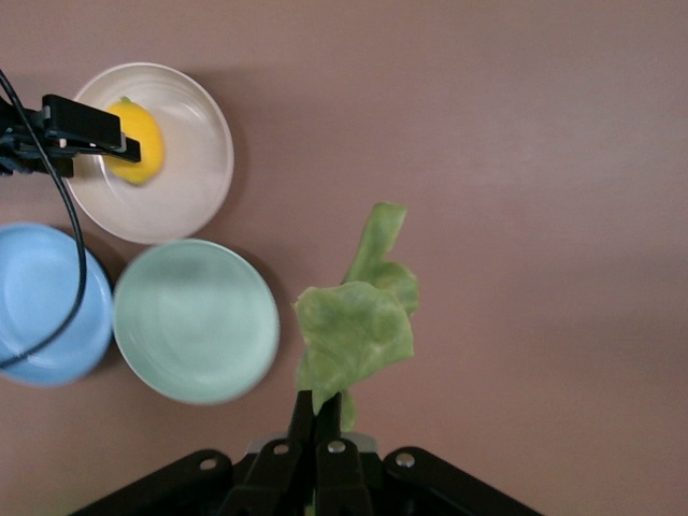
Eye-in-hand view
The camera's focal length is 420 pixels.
Which one's further back, the mint green plate located at <195, 321> or the lettuce located at <354, 323>?
Answer: the mint green plate
Find the distance between the empty blue plate located at <39, 301> and the camera.
Answer: 51.2 centimeters
What is the distance between the mint green plate located at <195, 321> and the empty blue plate located at <39, 301>, measured point to point?
Answer: 20.1 centimeters
Estimate the true distance between the lettuce located at <354, 323> and pixel <614, 415>.
Answer: 50.8 centimeters
Is it more than 100 centimeters from the camera to pixel <246, 26>? (yes/no)
Answer: no
Need to know if pixel <24, 124> is further from the camera than pixel <102, 249>. (yes/no)
Answer: no
